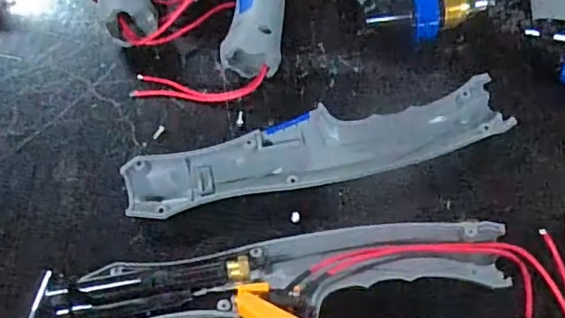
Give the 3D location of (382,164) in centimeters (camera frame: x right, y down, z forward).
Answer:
(6.0, 0.4, 34.0)

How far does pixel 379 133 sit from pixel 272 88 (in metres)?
0.08

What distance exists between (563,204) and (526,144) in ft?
0.14

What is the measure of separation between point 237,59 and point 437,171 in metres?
0.14

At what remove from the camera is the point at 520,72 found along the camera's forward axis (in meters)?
0.37

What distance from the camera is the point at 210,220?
1.086 ft

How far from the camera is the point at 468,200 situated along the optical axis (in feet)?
1.10

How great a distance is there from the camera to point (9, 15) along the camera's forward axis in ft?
1.30

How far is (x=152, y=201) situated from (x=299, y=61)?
130mm

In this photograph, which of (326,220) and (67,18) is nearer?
(326,220)

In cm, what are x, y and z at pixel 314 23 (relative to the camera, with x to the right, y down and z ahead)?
(2.2, -9.1, 38.2)

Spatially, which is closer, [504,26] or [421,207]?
[421,207]

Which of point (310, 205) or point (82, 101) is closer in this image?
point (310, 205)

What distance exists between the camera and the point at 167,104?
1.197 feet

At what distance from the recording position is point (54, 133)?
1.185ft

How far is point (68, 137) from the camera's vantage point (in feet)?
1.18

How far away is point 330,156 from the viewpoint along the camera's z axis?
34.2cm

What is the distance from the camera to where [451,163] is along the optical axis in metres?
0.34

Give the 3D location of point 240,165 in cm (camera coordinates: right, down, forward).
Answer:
(-2.5, 0.4, 33.9)

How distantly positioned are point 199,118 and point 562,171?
225mm
